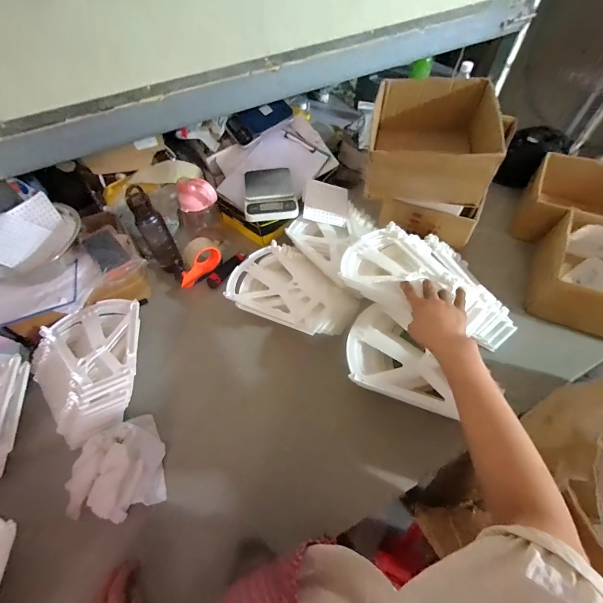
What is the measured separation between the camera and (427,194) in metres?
0.70

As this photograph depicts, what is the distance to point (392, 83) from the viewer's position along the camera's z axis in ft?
2.56

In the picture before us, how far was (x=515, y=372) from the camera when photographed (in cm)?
74.5

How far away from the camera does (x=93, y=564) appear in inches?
18.49

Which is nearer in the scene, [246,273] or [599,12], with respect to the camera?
[246,273]

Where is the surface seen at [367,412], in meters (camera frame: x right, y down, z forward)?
(0.138, 0.238, 0.625)

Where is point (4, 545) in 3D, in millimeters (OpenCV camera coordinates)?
(-469, 386, 424)

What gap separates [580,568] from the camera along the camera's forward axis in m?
0.24

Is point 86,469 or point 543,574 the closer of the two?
point 543,574

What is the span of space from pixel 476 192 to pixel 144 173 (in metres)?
0.94

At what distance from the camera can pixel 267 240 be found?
2.920ft

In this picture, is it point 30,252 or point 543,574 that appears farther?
point 30,252

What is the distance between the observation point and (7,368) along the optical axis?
0.61 m

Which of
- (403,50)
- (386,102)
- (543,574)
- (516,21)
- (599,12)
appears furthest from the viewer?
(599,12)

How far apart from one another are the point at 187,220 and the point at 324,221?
1.343 ft

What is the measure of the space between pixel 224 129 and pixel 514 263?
0.94 m

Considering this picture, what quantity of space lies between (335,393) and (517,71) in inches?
73.39

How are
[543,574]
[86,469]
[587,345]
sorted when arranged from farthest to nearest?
[587,345] > [86,469] > [543,574]

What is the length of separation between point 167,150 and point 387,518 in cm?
113.6

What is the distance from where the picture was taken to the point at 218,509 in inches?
20.66

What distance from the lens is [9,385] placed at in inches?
23.09

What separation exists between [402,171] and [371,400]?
0.50 meters

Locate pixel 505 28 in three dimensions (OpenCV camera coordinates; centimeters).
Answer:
(70.4, -94.3, 111.9)
